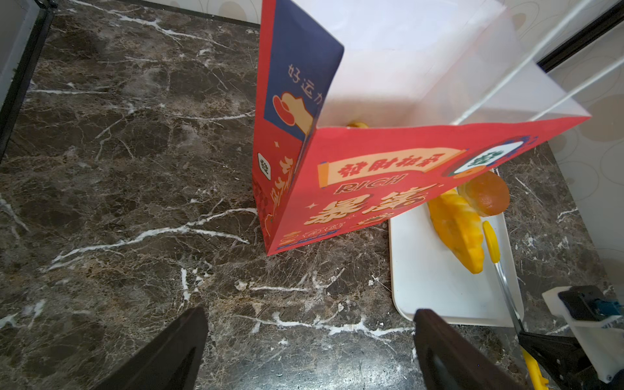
Question: Is the white tray located at (434, 283) sitting left or right of the fingertips?
Answer: Right

Question: how far till the fingertips are even with the white tray located at (434, 283)
Answer: ~8.3 inches

